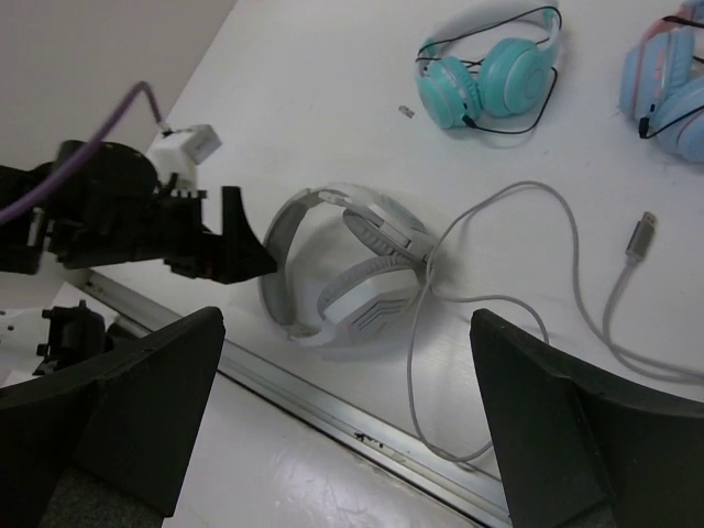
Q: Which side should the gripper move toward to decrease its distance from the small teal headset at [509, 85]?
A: right
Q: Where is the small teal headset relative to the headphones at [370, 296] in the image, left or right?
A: right
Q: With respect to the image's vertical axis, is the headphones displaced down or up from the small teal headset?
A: down
